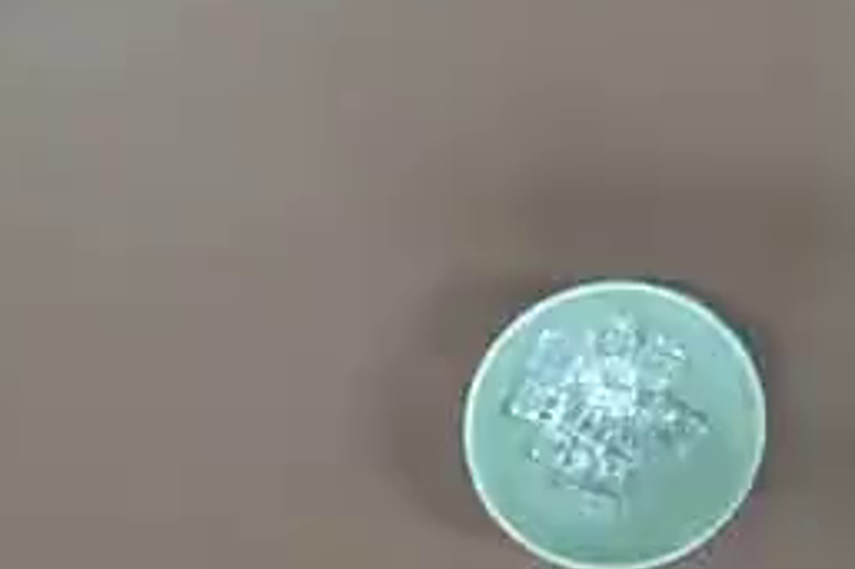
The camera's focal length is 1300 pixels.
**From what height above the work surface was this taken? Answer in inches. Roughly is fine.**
22

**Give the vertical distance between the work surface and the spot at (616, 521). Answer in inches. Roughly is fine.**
2

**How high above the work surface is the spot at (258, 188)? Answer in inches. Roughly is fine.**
0

